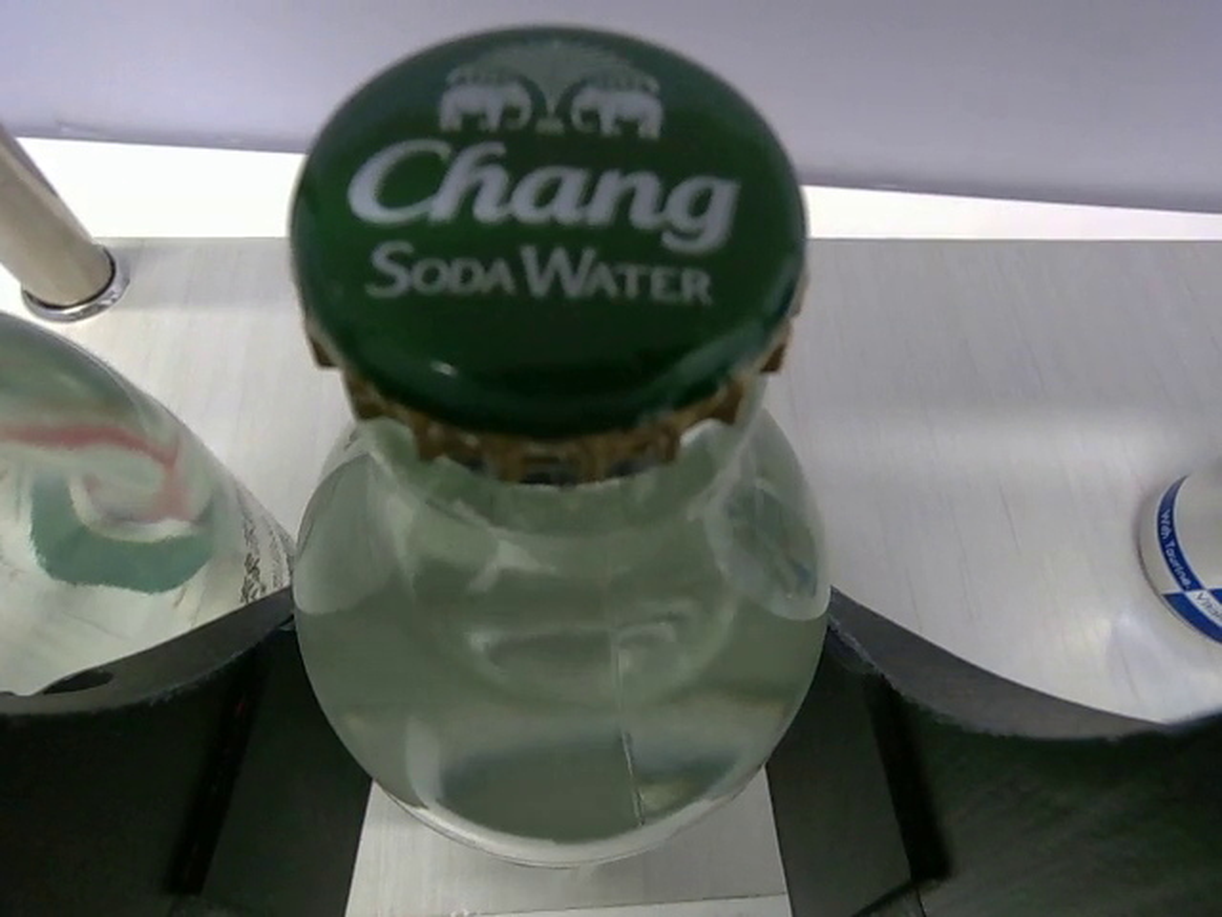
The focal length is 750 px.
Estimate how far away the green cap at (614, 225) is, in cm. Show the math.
Real size ≈ 4.0 cm
Edges: (292, 258), (802, 207)
Size in pixels = √((802 - 292)² + (258 - 207)²) = 513 px
Depth = focal length × real size / size in pixels = 750 × 4.0 / 513 = 5.8 cm
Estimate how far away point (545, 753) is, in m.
0.080
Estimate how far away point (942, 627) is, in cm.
20.1
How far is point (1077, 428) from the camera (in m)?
0.232
